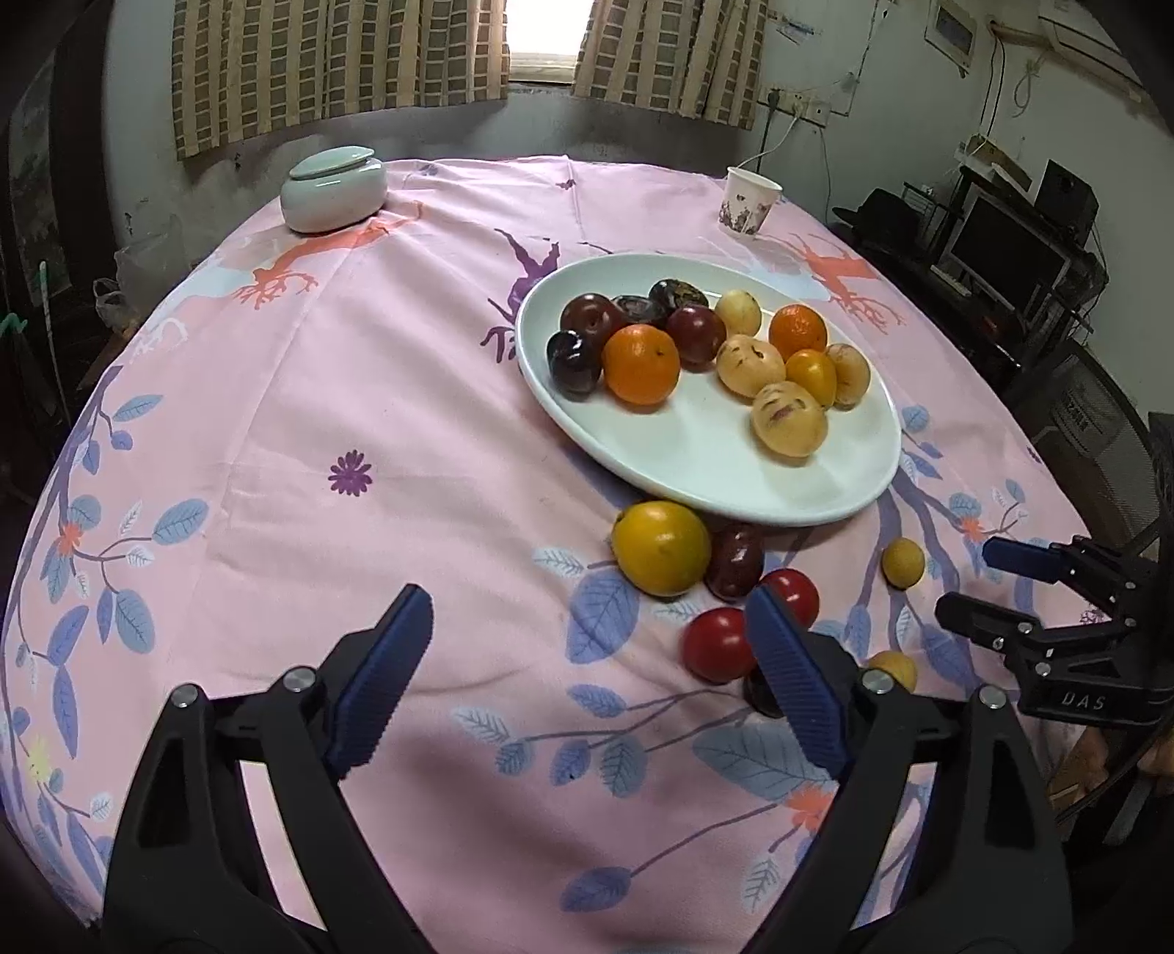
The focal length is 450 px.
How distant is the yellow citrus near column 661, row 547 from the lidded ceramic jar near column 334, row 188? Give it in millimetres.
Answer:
500
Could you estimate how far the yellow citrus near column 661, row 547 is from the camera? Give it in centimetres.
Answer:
17.1
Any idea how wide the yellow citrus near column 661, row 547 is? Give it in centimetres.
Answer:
4.0
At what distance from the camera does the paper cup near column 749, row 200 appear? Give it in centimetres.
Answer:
44.7
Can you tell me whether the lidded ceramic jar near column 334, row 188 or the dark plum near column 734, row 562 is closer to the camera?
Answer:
dark plum
